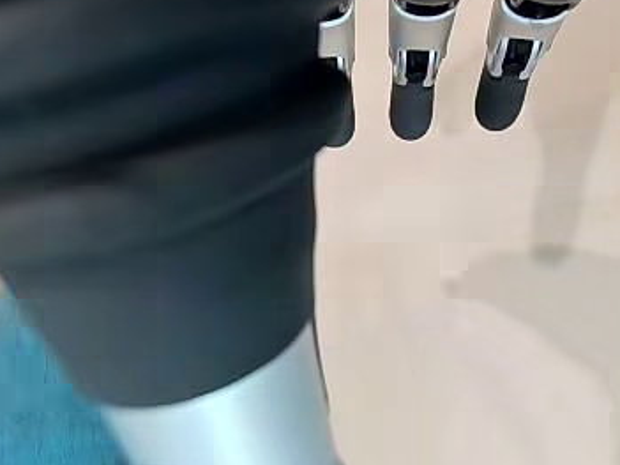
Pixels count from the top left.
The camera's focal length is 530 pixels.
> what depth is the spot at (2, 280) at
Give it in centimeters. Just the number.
6.3
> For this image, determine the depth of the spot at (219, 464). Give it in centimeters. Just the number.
7.7
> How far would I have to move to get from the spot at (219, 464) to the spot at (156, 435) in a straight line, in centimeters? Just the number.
0.9
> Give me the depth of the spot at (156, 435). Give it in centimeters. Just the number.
7.5
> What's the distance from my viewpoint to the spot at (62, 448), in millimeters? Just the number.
315
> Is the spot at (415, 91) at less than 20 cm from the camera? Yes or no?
yes
